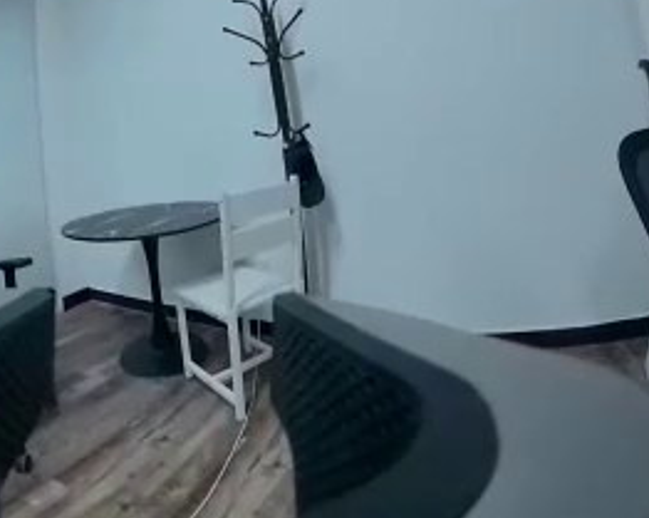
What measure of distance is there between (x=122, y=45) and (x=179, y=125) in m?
0.734

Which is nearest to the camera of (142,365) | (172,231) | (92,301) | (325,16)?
(172,231)

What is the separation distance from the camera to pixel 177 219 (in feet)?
4.958

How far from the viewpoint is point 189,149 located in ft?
6.171

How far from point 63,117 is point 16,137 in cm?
40.6

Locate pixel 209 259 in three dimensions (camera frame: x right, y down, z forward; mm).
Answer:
(-610, 21, 2038)

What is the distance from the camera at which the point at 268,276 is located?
1.726 m

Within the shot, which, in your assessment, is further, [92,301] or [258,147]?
[92,301]

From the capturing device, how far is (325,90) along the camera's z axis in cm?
161.4

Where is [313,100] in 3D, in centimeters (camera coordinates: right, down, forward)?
(-1.8, -70.4, 164.1)

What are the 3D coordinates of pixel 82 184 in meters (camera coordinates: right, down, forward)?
(-1.633, -0.420, 2.188)

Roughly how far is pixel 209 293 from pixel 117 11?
6.237 feet

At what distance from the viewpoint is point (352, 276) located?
6.025 feet

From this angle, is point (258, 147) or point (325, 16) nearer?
point (325, 16)

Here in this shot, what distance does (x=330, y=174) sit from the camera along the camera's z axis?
5.646 feet

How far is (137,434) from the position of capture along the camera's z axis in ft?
4.226

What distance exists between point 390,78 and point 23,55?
8.192ft

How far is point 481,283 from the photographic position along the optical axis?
1.691 meters

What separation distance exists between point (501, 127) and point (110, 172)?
7.086 ft

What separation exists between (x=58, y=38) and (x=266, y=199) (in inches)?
91.79

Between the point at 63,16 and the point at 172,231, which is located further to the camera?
the point at 63,16

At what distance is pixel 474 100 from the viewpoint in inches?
58.58

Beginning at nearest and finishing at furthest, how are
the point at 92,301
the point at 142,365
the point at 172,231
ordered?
1. the point at 172,231
2. the point at 142,365
3. the point at 92,301
